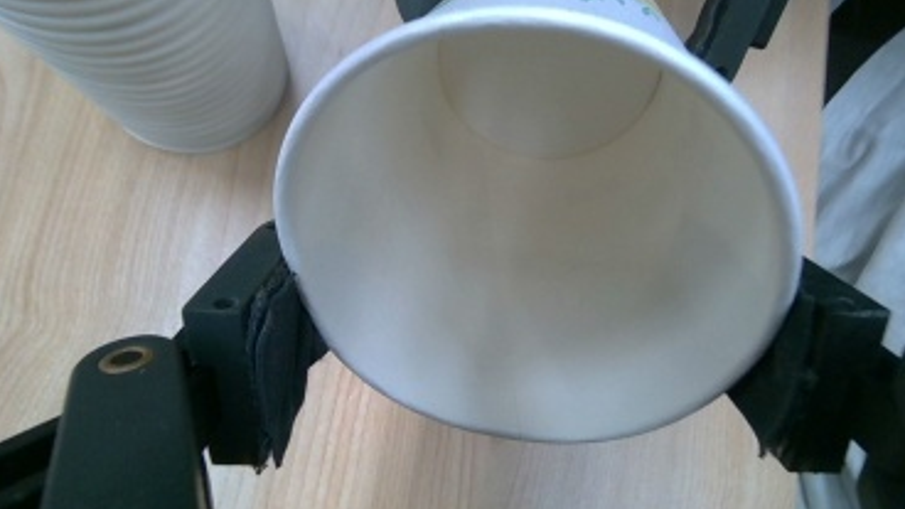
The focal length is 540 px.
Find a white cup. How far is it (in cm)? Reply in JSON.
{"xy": [537, 207], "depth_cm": 11.8}
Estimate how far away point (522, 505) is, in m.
0.200
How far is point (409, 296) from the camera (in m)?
0.095
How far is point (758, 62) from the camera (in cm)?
24.7
